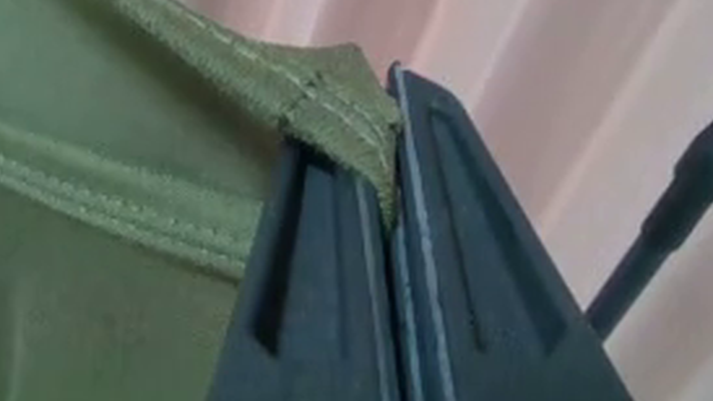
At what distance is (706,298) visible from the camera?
800 mm

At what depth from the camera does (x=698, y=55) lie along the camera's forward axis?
2.283 ft

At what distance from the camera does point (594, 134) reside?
0.769 m

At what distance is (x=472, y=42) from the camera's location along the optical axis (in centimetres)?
78.2

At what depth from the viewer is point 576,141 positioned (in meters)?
0.781

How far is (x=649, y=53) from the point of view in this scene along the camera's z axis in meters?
0.711

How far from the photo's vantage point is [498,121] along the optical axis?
2.668 ft

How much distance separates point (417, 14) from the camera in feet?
2.539
